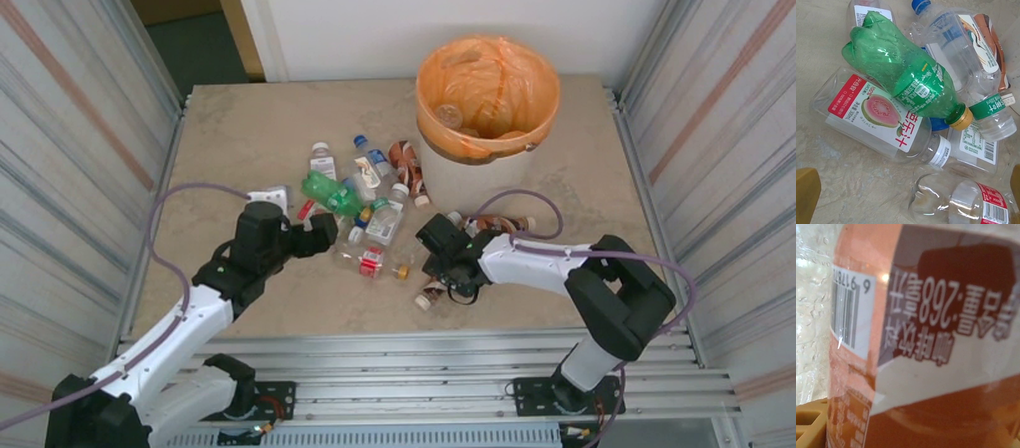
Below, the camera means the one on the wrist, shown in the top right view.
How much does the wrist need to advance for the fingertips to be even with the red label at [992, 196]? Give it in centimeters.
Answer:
Still 6.8 cm.
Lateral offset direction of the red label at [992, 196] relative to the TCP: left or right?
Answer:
Going by the photo, right.
